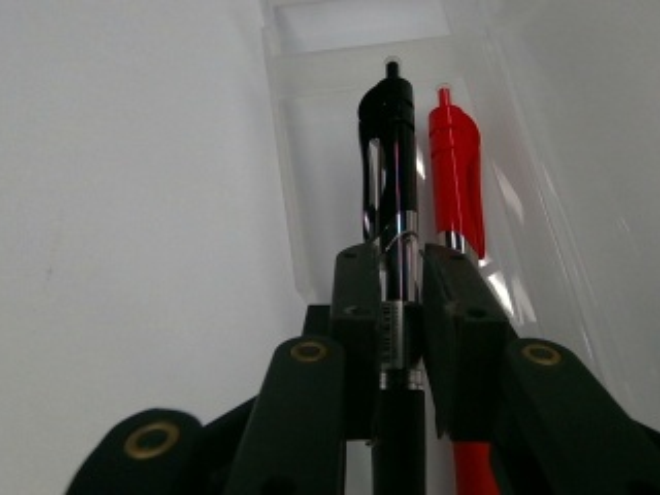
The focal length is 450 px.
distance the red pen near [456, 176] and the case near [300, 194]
50 mm
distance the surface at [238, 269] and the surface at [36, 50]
113 mm
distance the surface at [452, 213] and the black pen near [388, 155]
35 mm
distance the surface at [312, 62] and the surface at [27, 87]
99 mm
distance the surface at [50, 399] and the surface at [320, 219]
92 mm
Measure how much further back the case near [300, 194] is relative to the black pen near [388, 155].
37 mm
